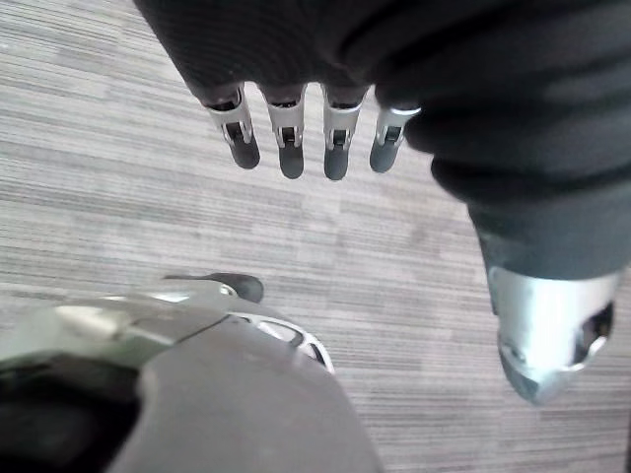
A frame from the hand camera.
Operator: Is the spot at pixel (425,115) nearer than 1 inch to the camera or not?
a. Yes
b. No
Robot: b. No
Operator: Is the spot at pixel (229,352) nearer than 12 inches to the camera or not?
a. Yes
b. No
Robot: a. Yes
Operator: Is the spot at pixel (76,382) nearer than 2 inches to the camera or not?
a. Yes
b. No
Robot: b. No
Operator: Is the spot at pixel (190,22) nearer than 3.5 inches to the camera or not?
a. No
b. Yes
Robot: b. Yes
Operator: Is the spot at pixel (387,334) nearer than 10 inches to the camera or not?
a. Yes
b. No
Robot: b. No
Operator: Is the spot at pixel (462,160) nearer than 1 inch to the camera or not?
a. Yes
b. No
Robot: b. No
